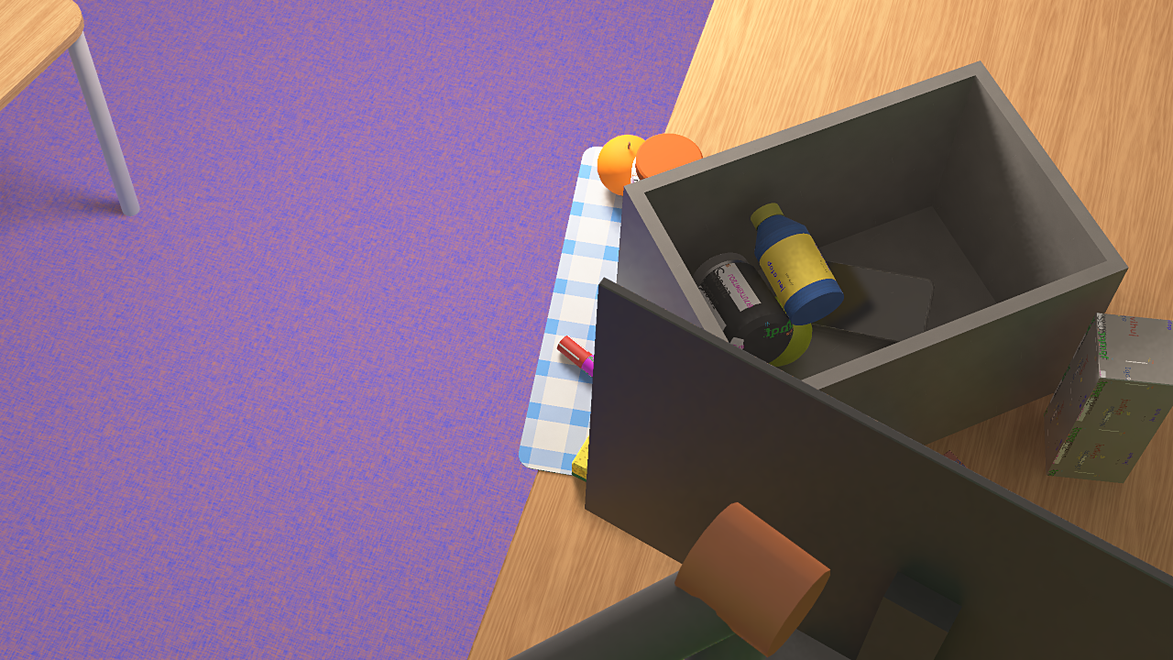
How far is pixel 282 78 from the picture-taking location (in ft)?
9.880

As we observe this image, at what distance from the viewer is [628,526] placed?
160.3 centimetres

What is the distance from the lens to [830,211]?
1817mm

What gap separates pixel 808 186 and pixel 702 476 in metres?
0.422

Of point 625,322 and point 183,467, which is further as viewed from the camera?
point 183,467

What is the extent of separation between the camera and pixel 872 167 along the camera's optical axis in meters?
1.780

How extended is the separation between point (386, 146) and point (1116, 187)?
136.6 centimetres

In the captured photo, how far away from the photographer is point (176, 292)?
2.785m

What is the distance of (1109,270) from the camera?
63.17 inches

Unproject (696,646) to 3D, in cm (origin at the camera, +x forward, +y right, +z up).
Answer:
(106.8, 6.6, -18.9)

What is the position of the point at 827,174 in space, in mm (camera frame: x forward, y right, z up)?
(1752, 236, 152)

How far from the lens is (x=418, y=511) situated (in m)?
2.602

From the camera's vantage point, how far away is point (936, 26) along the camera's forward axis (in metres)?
2.039

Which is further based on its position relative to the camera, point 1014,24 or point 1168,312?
point 1014,24

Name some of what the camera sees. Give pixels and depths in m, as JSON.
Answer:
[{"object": "jar", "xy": [744, 306], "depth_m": 1.678}, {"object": "bottle", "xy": [794, 267], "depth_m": 1.670}]

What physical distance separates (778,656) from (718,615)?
1.979ft

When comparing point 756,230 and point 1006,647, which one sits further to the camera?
point 756,230

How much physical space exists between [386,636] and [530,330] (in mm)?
540
